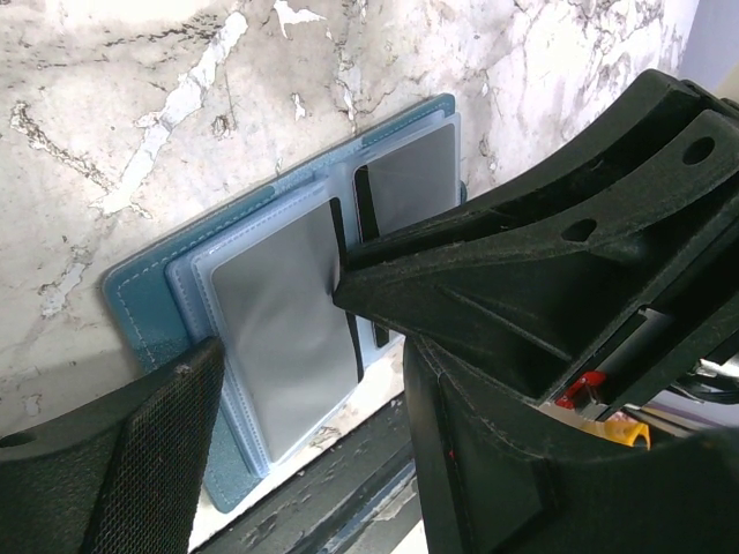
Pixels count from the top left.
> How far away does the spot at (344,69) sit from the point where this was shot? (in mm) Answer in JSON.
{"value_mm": 168}
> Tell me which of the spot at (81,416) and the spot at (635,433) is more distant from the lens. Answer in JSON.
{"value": "spot at (635,433)"}
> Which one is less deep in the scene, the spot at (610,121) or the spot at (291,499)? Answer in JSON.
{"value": "spot at (610,121)"}
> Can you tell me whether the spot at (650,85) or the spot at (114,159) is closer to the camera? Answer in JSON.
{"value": "spot at (114,159)"}
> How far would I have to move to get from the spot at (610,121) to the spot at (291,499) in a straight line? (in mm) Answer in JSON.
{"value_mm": 193}
